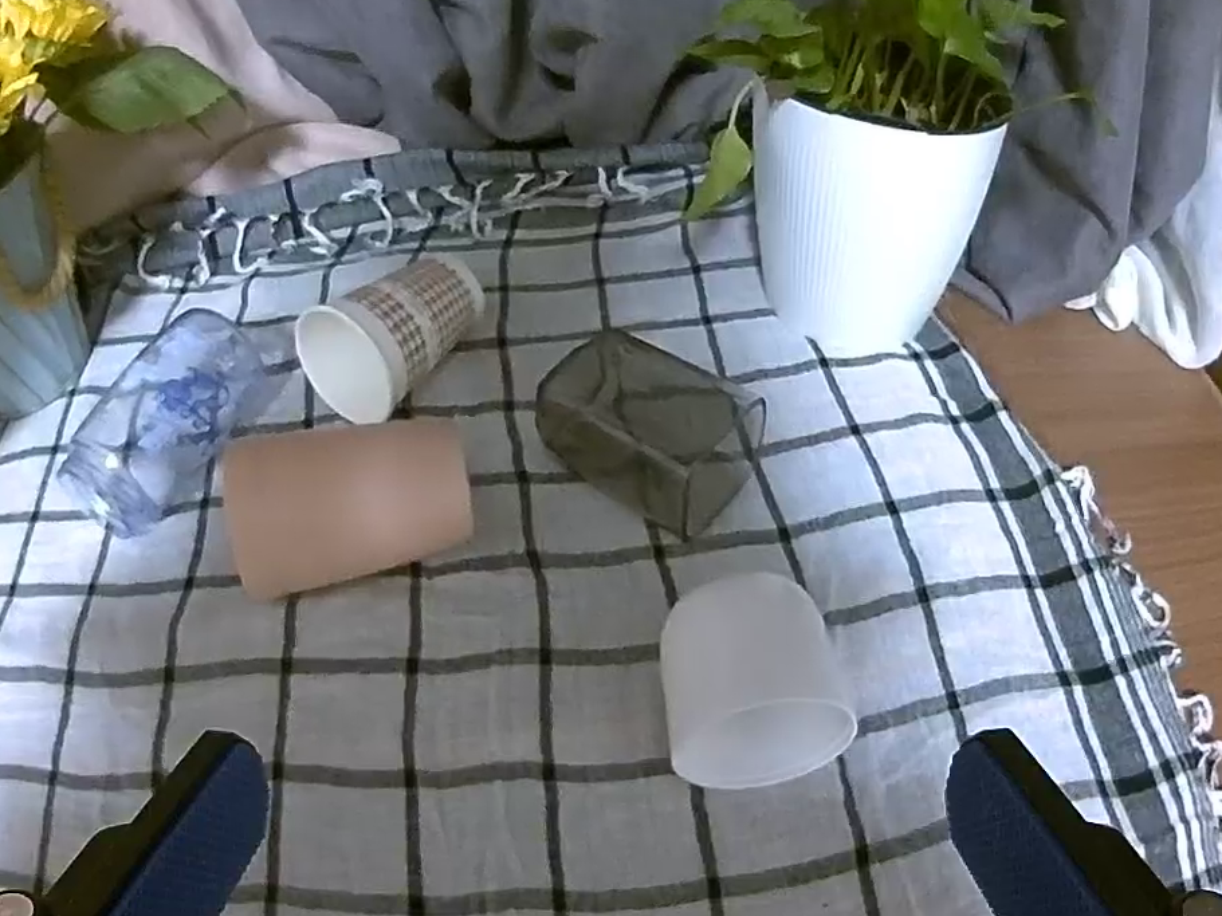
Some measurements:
Q: Would rotating the camera to the left push the white ribbed pot at (864, 209) further from the centre of view?
A: Yes.
Q: If you read the image row by row starting at the bottom edge, which of the patterned paper cup at (373, 344) or the frosted white cup at (761, 706) comes up first?
A: The frosted white cup.
Q: Scanning the image like a line of Arabic text, which would you come to first, the frosted white cup at (761, 706) or the patterned paper cup at (373, 344)?
A: The frosted white cup.
Q: Swinging the camera left or right: which one points it more at the white ribbed pot at (864, 209)?
A: Right.
Q: If you're looking at the patterned paper cup at (373, 344) in the image and want to look at the frosted white cup at (761, 706) next, which way do you shift your gaze, left or right?
A: Right.
